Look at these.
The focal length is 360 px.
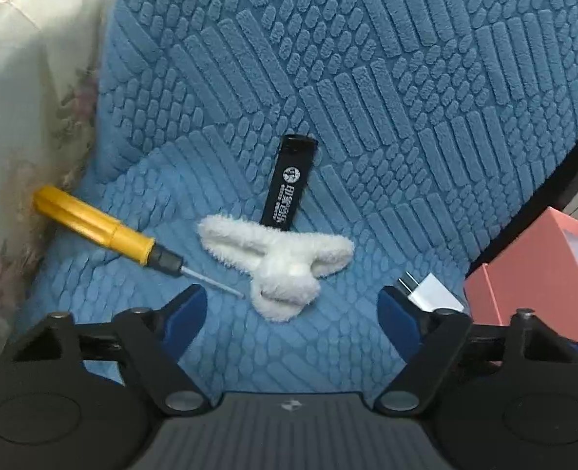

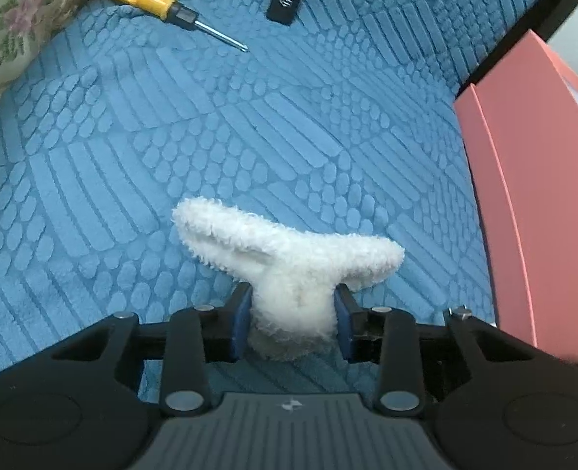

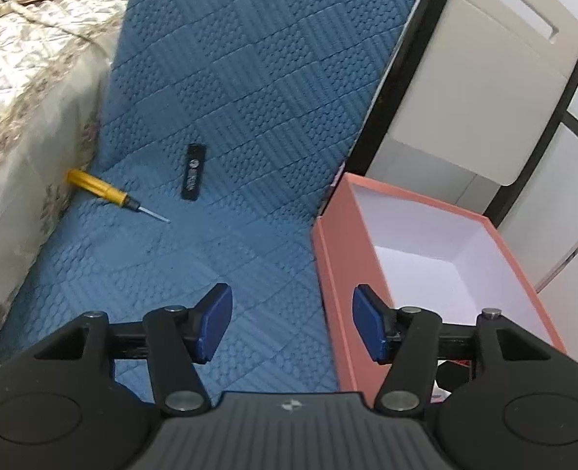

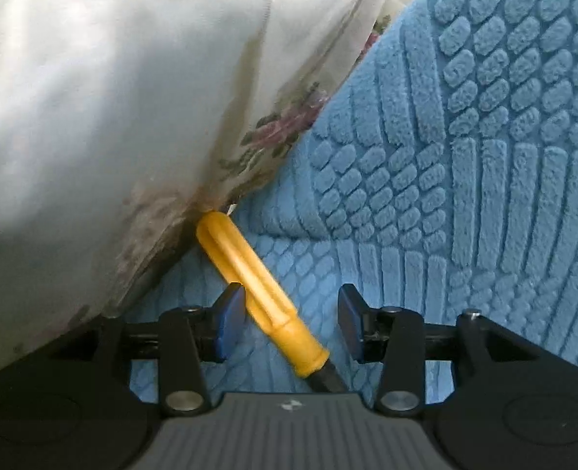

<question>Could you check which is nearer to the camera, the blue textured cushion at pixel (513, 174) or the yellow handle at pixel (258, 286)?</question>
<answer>The blue textured cushion.</answer>
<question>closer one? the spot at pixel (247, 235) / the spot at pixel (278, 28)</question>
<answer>The spot at pixel (278, 28).</answer>
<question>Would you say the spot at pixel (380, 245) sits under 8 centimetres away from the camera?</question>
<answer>No.</answer>
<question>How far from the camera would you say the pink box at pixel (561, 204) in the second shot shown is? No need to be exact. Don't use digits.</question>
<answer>Twenty centimetres.</answer>
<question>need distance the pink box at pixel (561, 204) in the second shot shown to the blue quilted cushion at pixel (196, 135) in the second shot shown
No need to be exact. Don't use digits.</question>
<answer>Twenty-five centimetres.</answer>
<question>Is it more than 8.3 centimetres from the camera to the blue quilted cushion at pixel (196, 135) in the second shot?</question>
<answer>Yes.</answer>
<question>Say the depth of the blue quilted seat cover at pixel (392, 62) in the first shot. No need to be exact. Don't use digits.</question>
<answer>Twenty-one centimetres.</answer>
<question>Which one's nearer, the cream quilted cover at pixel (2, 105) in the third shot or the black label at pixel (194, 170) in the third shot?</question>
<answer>The cream quilted cover.</answer>
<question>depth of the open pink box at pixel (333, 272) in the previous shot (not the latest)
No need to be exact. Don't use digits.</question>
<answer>Forty-seven centimetres.</answer>
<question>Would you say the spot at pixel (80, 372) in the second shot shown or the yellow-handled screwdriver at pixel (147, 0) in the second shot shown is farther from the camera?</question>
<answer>The yellow-handled screwdriver at pixel (147, 0) in the second shot shown.</answer>
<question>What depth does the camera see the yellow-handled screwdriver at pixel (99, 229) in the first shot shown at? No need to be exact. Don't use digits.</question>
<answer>Twenty-two centimetres.</answer>
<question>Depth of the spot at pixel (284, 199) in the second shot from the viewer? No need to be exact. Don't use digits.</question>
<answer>Twenty-one centimetres.</answer>
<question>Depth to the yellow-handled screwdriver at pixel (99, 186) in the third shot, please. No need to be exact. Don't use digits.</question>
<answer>Forty-five centimetres.</answer>
